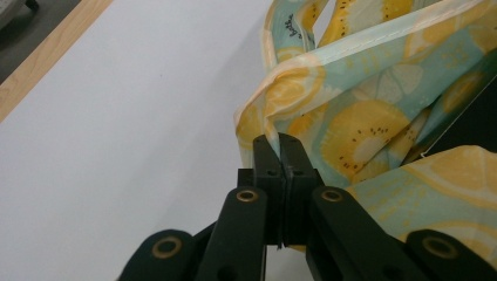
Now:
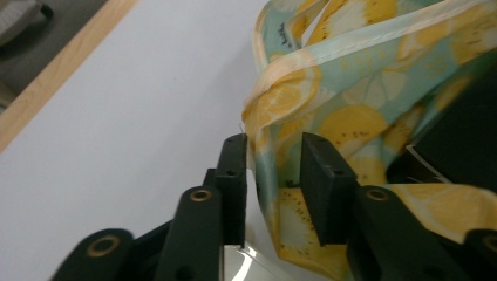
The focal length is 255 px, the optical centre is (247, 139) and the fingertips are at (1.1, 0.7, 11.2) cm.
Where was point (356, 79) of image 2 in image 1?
[363, 77]
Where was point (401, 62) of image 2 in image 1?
[412, 58]
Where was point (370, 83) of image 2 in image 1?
[381, 78]
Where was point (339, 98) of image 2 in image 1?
[348, 95]
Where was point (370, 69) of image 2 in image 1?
[377, 68]
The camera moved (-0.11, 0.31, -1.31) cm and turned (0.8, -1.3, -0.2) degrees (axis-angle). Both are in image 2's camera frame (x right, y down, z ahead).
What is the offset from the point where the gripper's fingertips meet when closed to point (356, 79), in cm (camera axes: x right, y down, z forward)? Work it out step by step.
In image 1: (363, 77)
Lens distortion: small
Without the rotation = (363, 77) rotated by (-0.8, 1.3, 0.2) degrees = (370, 81)
Parallax in x = 370 − 356 = 14 px
Pixels from centre = 370 − 247 = 123 px
Depth = (focal length × move right − pixels from centre × move ahead) ÷ parallax = (255 × (-0.11) − 123 × (-1.31)) ÷ 14 = (-28.05 − (-161.13)) ÷ 14 = 133.08 ÷ 14 = 9.5 cm
Right of the camera = (x − centre x) × depth ÷ focal length = (356 − 247) × 9.5 ÷ 255 = 4.1 cm
Down from the camera = (y − centre y) × depth ÷ focal length = (79 − 139) × 9.5 ÷ 255 = -2.2 cm
From the fingertips = (right, down, depth) − fingertips = (4.1, -2.2, 9.5) − (1.1, 0.7, 11.2) = (3.0, -2.9, -1.7) cm
Between the fingers? no
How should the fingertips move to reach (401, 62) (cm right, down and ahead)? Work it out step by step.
In image 1: (412, 58)
Lens distortion: small
Without the rotation = (412, 58) rotated by (-0.8, 1.3, 0.2) degrees = (420, 61)
Parallax in x = 420 − 401 = 19 px
Pixels from centre = 420 − 247 = 173 px
Depth = (focal length × move right − pixels from centre × move ahead) ÷ parallax = (255 × (-0.11) − 173 × (-1.31)) ÷ 19 = (-28.05 − (-226.63)) ÷ 19 = 198.58 ÷ 19 = 10.5 cm
Right of the camera = (x − centre x) × depth ÷ focal length = (401 − 247) × 10.5 ÷ 255 = 6.3 cm
Down from the camera = (y − centre y) × depth ÷ focal length = (62 − 139) × 10.5 ÷ 255 = -3.2 cm
From the fingertips = (right, down, depth) − fingertips = (6.3, -3.2, 10.5) − (1.1, 0.7, 11.2) = (5.2, -3.9, -0.7) cm
Between the fingers? no
